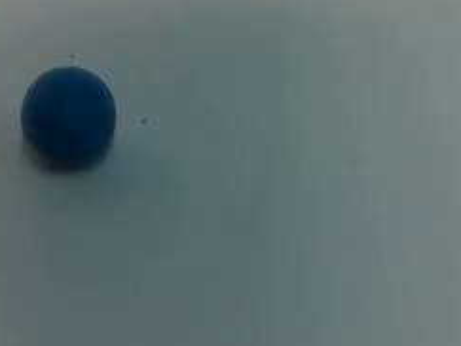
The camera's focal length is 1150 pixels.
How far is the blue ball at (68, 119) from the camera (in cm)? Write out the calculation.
Physical span ~ 4.6 cm
Opposite edges: (68, 67), (68, 170)
Span in pixels = 170 - 67 = 103 px
Depth = focal length * physical span / span in pixels = 1150 * 4.6 / 103 = 51.4 cm
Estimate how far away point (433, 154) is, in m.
0.524
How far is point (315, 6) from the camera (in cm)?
59.9
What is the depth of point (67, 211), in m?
0.510
